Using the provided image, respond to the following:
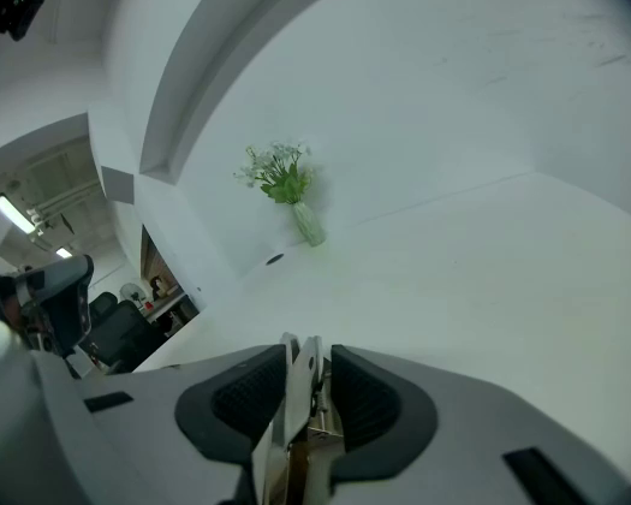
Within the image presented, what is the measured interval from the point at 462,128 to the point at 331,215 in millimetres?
383

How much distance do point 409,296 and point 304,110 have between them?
0.480m

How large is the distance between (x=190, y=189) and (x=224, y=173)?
1.117ft

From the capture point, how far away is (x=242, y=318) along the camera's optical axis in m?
0.321

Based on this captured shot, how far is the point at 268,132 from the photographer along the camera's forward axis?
47.2 cm

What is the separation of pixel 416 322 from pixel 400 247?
15.6cm

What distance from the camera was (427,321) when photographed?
0.459 feet

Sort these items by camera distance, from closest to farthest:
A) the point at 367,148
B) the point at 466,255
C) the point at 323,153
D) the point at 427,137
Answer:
the point at 466,255, the point at 427,137, the point at 367,148, the point at 323,153

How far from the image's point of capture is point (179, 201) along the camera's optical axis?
2.905 ft

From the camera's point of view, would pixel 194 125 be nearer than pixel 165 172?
Yes

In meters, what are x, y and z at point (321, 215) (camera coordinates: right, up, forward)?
(0.018, 0.109, 0.531)

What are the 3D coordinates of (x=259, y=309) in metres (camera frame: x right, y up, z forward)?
(-0.105, -0.106, 0.321)

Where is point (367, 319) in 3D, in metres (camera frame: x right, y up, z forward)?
(0.054, -0.070, 0.180)

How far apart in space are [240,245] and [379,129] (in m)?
0.722

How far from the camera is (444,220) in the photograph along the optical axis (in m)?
0.276

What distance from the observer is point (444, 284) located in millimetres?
165

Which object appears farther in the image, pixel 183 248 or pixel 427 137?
pixel 183 248

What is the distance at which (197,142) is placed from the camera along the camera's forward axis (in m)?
0.625

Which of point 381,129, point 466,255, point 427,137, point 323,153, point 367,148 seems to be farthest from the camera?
point 323,153

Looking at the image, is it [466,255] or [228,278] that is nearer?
[466,255]

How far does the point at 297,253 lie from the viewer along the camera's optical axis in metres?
0.532

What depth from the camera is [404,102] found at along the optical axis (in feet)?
0.971

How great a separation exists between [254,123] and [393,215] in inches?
19.16
